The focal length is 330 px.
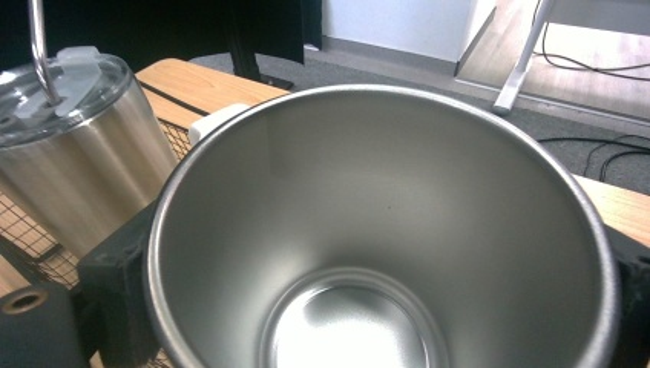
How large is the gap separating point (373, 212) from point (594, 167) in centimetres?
151.1

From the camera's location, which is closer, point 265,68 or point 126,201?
point 126,201

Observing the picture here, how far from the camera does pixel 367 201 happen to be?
0.11m

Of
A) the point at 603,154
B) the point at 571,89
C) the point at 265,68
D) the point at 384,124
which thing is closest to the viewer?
the point at 384,124

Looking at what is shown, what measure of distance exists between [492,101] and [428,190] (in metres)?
1.62

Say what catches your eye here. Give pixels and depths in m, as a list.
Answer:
- open steel cup [384,230]: 0.113 m

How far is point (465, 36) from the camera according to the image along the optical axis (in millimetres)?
1550

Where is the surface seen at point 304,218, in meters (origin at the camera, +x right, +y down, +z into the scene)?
(-0.007, 0.012, 0.111)

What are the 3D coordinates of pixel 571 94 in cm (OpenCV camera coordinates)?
(112.8, -40.8, 151.1)

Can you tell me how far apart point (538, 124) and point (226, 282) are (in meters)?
1.66

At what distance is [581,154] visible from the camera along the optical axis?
1295 mm

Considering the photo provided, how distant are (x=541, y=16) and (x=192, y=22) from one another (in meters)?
1.41

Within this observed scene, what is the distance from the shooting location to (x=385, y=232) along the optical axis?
0.11 metres

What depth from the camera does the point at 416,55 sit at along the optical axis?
1707mm

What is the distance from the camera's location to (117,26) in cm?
102.4

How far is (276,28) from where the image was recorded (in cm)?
142.8

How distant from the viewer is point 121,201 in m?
0.19

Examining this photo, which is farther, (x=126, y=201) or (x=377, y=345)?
(x=126, y=201)
